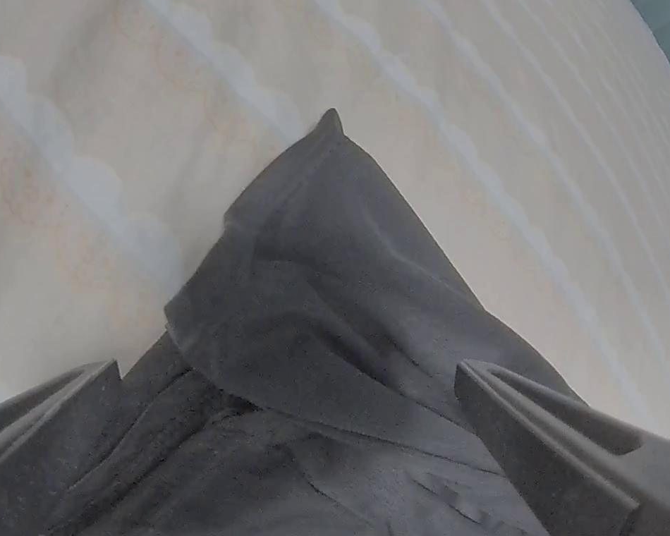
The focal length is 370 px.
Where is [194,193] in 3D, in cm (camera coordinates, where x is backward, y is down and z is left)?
(-12.7, -2.7, 5.2)

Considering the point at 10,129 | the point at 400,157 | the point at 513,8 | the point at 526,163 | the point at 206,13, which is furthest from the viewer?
the point at 513,8

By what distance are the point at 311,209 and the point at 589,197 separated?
26.8cm

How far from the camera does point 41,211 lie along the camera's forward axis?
0.097 metres

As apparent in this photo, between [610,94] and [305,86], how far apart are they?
0.433 meters

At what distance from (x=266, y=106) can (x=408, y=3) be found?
141mm

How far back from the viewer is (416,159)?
0.604ft

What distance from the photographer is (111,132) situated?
112mm

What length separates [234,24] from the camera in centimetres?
13.9

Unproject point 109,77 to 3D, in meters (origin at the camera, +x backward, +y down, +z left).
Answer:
(-0.111, -0.071, 0.087)

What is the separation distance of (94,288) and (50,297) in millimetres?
15

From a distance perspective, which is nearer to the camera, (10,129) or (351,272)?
(10,129)

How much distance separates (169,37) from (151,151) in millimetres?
55

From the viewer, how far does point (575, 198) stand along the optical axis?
0.875 ft

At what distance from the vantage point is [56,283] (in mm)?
99

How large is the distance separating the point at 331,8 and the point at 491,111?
128mm

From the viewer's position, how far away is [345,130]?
16.4 cm

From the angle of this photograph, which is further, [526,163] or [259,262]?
[526,163]

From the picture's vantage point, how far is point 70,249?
0.102 m

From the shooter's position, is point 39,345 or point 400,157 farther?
point 400,157

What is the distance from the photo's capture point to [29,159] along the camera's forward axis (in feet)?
0.309

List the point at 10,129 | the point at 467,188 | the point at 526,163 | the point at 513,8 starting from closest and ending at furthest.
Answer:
the point at 10,129 < the point at 467,188 < the point at 526,163 < the point at 513,8

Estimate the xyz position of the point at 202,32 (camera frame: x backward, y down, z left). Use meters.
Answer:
(-0.131, -0.103, 0.057)
